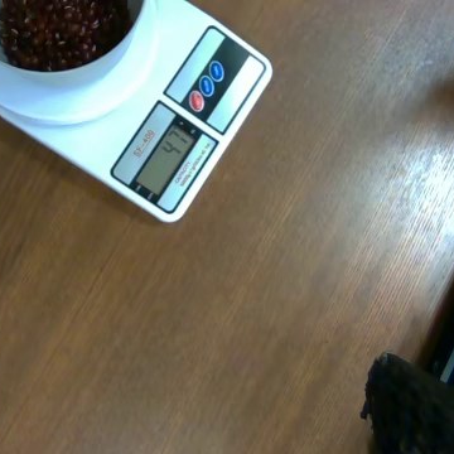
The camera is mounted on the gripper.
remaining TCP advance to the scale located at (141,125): 23.7cm.
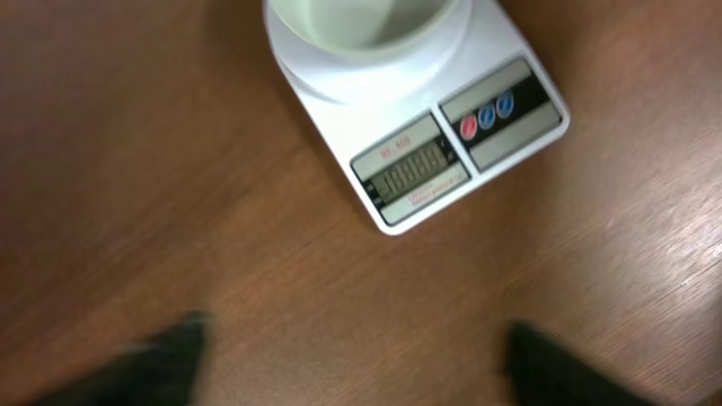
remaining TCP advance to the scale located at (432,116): 18.5cm.
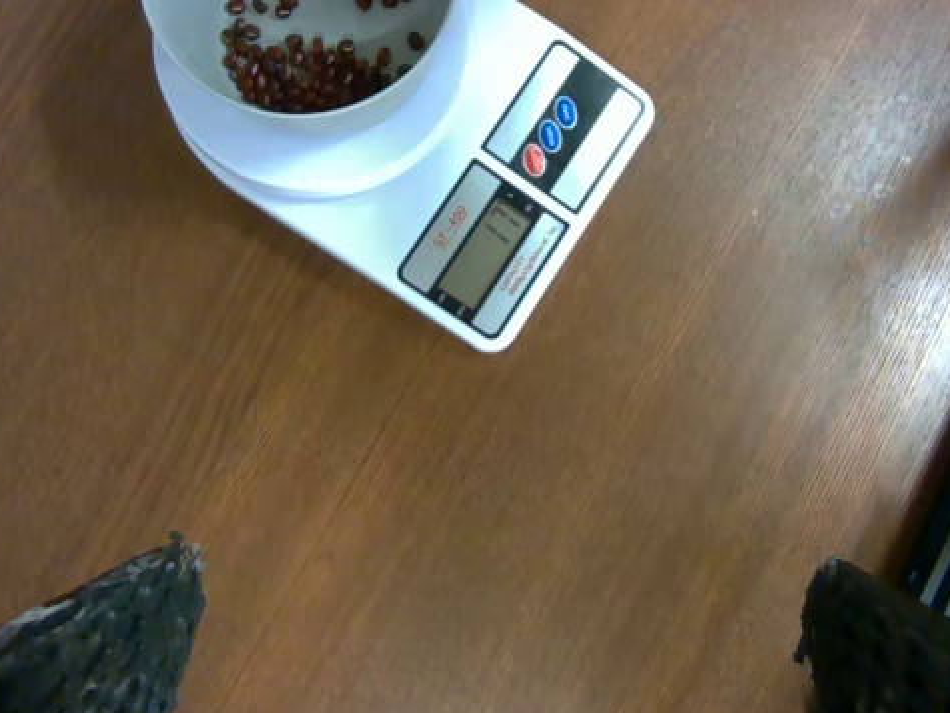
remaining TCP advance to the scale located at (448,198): 23.6cm.
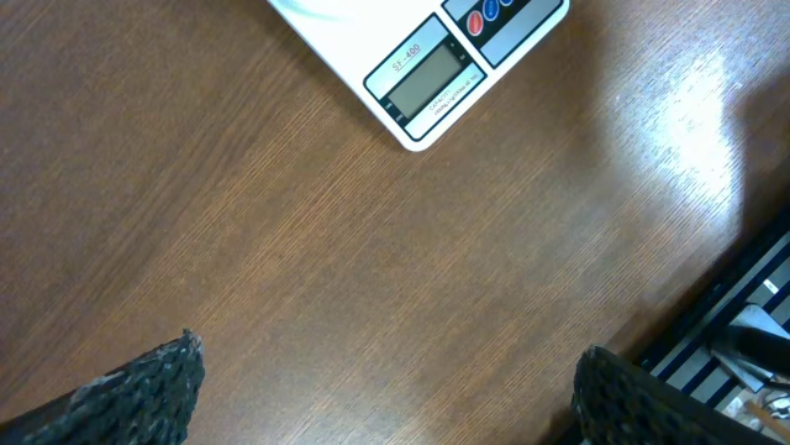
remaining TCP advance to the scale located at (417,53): 22.0cm.
